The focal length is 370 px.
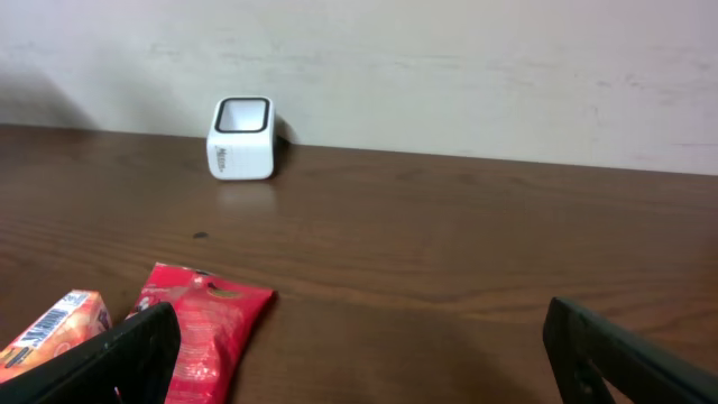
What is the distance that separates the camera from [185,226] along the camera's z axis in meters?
0.413

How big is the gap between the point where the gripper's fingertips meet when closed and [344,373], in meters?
0.188

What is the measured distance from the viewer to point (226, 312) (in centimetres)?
26.5

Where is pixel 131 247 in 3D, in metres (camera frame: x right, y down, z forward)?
(-0.234, 0.049, 0.378)

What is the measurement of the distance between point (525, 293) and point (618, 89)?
1.252 feet

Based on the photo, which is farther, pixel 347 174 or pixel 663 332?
pixel 347 174

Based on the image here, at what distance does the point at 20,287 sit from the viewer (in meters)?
0.327

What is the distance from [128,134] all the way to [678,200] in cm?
86.7

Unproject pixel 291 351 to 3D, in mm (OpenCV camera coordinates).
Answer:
(-49, 115, 275)

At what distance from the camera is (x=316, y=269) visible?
0.354m

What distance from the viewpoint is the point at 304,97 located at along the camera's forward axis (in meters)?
0.581

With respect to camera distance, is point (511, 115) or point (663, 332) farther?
point (511, 115)

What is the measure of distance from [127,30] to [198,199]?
0.323 m

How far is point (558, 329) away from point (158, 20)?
65.5cm

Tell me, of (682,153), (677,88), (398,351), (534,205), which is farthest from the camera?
(682,153)

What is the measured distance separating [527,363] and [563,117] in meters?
0.417

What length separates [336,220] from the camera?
42.7 centimetres

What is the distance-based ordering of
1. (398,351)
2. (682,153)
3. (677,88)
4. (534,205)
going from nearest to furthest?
(398,351)
(534,205)
(677,88)
(682,153)

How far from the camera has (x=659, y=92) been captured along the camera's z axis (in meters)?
0.517

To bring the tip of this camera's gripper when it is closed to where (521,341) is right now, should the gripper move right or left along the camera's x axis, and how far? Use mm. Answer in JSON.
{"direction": "right", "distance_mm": 131}

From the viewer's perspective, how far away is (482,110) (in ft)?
1.826

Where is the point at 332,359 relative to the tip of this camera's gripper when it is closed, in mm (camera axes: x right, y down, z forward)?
(-17, 83, 175)

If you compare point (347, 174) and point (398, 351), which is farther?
point (347, 174)

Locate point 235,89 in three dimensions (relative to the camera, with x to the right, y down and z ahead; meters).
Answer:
(-0.196, -0.181, 0.589)

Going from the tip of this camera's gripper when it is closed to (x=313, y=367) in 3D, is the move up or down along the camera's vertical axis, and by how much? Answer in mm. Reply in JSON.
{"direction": "down", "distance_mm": 87}

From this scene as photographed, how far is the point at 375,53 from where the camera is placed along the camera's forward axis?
534mm

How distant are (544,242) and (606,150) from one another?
28.0cm
